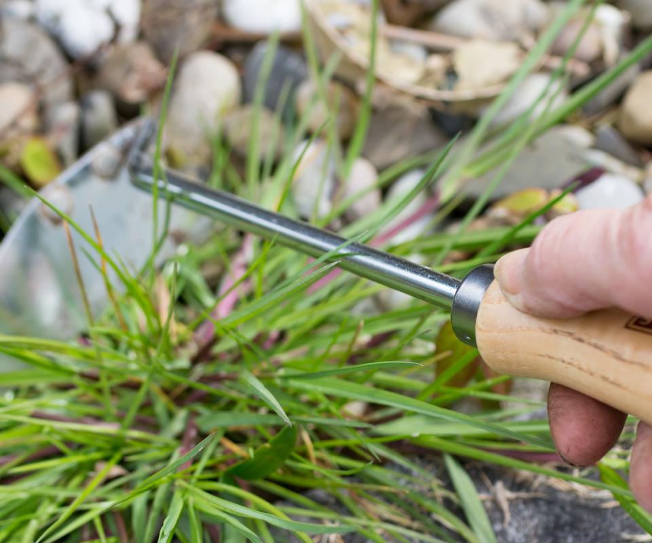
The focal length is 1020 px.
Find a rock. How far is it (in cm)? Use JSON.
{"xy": [541, 163], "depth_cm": 38.6}
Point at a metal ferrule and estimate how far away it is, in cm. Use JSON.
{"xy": [470, 303], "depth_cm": 21.6}
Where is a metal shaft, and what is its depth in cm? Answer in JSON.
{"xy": [304, 237], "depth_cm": 25.2}
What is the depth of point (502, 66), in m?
0.41
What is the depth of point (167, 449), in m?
0.29
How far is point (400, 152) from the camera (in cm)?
40.5
